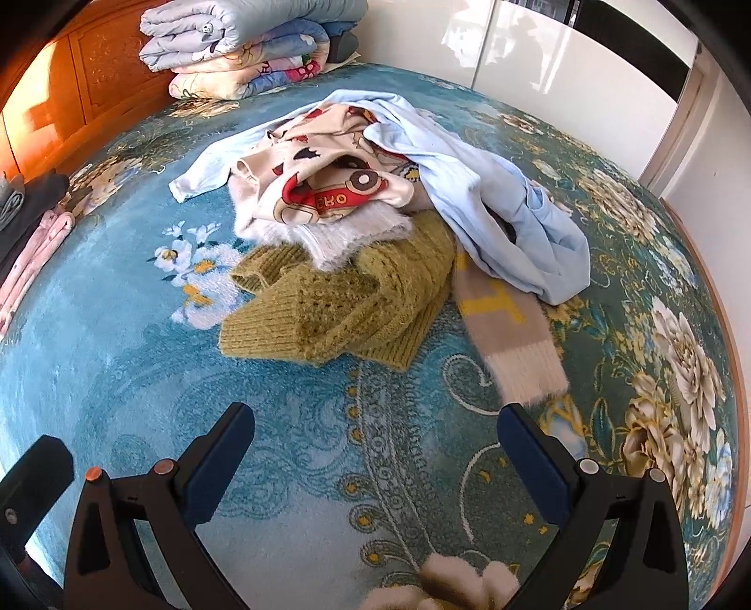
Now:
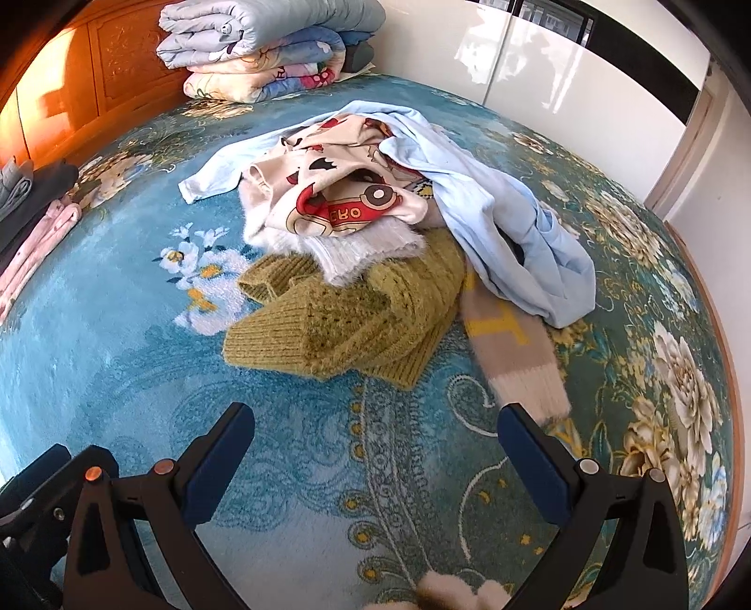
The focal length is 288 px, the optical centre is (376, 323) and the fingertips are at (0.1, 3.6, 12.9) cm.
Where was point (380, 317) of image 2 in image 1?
[370, 300]
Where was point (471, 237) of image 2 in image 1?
[459, 217]
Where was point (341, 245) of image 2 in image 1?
[329, 231]
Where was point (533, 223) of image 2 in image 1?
[523, 201]
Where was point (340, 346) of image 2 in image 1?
[332, 330]
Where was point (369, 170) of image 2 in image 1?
[353, 156]
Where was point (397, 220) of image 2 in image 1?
[383, 204]
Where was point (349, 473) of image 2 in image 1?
[348, 457]
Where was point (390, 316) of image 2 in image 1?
[381, 298]
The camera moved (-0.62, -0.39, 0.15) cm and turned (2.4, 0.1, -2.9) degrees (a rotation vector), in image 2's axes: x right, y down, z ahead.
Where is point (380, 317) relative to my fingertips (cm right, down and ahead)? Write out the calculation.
Match in image 1: (370, 300)
Lens distortion: small
Corrected for the turn = (370, 300) rotated by (-2.4, -0.1, 2.9) degrees = (370, 312)
Disparity in x = 370 - 380 = -10 px
Pixels from centre = 370 - 376 = -6 px
Depth = (focal length * move right - pixels from centre * move ahead) / disparity = (288 * (-0.62) - (-6) * 0.15) / (-10) = (-178.56 - (-0.9)) / (-10) = -177.66 / (-10) = 17.8 cm
Right of the camera = (x - centre x) * depth / focal length = (380 - 376) * 17.8 / 288 = 0.2 cm
Down from the camera = (y - centre y) * depth / focal length = (317 - 323) * 17.8 / 288 = -0.4 cm
Offset = (right, down, depth) - fingertips = (0.2, -0.4, 17.8) - (0.1, 3.6, 12.9) = (0.1, -4.0, 4.9) cm
Between the fingers? no
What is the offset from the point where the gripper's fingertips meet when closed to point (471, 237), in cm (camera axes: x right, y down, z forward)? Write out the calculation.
Match in image 1: (459, 217)
Lens distortion: small
Corrected for the turn = (459, 217) rotated by (-2.4, -0.1, 2.9) degrees = (462, 235)
Disparity in x = 462 - 471 = -9 px, too small to triangulate
Estimated depth ≈ 22.1 cm
Right of the camera ≈ 7.8 cm
Down from the camera ≈ -7.1 cm
Offset = (right, down, depth) - fingertips = (7.8, -7.1, 22.1) - (0.1, 3.6, 12.9) = (7.7, -10.7, 9.2) cm
Between the fingers? no
